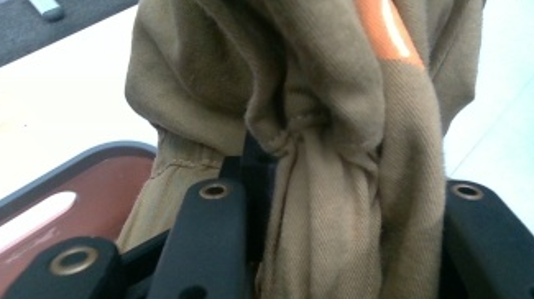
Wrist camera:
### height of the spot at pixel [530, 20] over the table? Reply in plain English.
Its height is 0.000 m.

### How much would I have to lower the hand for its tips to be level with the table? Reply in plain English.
The drop is 0.203 m.

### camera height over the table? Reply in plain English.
The camera is at 0.294 m.

